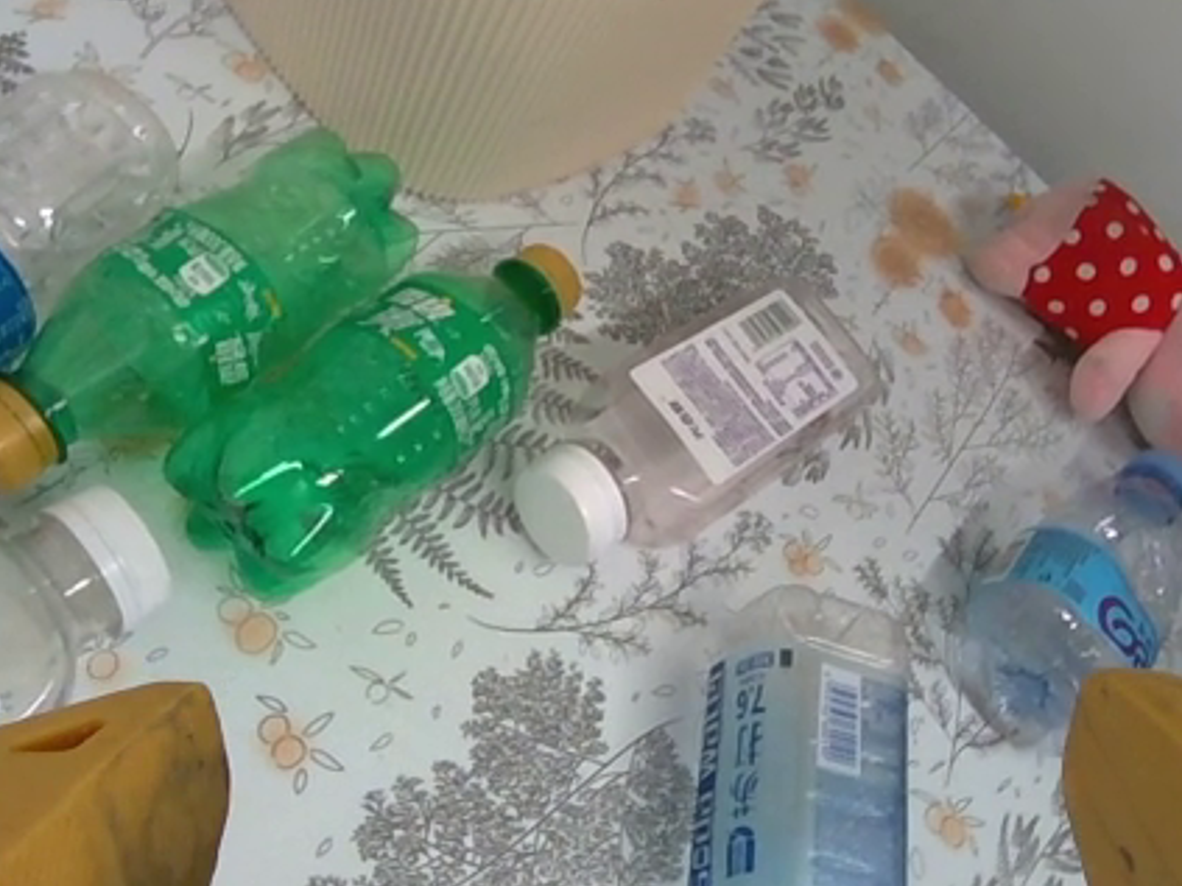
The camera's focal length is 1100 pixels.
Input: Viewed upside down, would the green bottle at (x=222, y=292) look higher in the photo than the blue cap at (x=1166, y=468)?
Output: no
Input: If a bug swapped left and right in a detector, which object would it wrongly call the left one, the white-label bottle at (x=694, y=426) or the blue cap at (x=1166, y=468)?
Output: the blue cap
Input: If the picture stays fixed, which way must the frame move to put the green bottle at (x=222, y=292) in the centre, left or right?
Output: left
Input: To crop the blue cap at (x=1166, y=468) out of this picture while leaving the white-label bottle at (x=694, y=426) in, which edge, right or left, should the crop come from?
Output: right
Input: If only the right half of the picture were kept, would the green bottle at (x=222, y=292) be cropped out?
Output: yes
